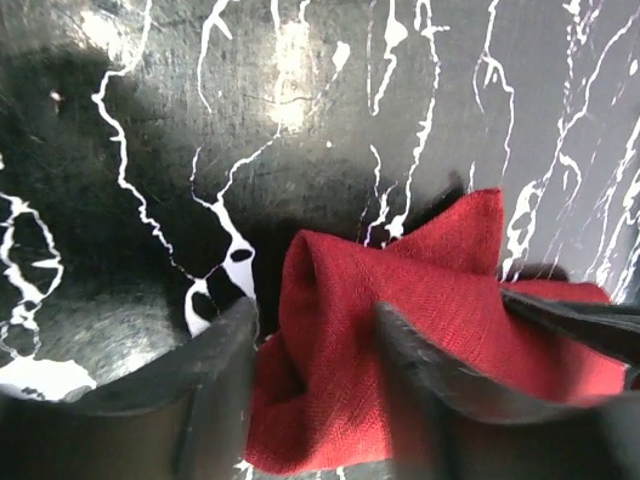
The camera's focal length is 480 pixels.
Which is farther away in this picture, the surface at x=516, y=32 or the surface at x=377, y=318? Tell me briefly.
=> Probably the surface at x=516, y=32.
Which is the more faraway one, the surface at x=292, y=451 or the surface at x=505, y=331? Tell me briefly.
=> The surface at x=505, y=331, by depth.
Please estimate how far the surface at x=516, y=32 lies from the surface at x=233, y=186. Tell me briefly.
=> It's about 12.4 centimeters.
Give me the range from the camera to the surface at x=386, y=84. Tell me briefly.
=> Approximately 15.1 centimeters.
What distance separates the surface at x=50, y=11 from the camera? Tell me briefly.
=> I'd estimate 9.4 centimeters.
